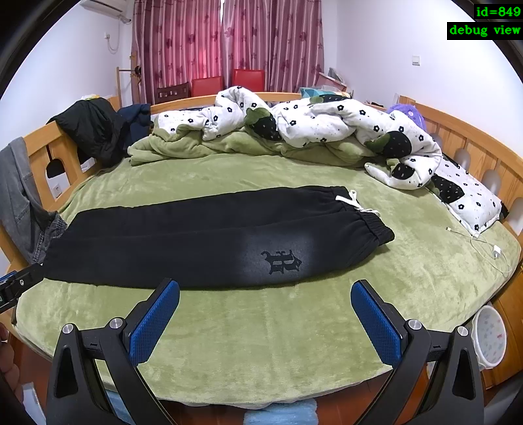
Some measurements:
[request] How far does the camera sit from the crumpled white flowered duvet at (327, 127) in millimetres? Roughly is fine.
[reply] 683
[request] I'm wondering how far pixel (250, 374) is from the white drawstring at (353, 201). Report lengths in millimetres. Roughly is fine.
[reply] 463
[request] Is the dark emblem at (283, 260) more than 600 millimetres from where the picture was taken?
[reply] no
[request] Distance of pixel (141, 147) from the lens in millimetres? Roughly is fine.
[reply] 823
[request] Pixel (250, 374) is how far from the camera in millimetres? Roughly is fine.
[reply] 231
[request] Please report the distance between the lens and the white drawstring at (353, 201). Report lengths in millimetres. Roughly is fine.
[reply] 499
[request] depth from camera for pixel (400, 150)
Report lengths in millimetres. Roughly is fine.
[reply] 637
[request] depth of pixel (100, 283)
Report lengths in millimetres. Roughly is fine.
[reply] 317
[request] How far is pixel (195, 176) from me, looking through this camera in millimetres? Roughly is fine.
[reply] 690
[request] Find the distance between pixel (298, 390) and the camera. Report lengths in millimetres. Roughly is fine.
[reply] 214
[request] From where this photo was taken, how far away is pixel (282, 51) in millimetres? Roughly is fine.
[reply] 1777
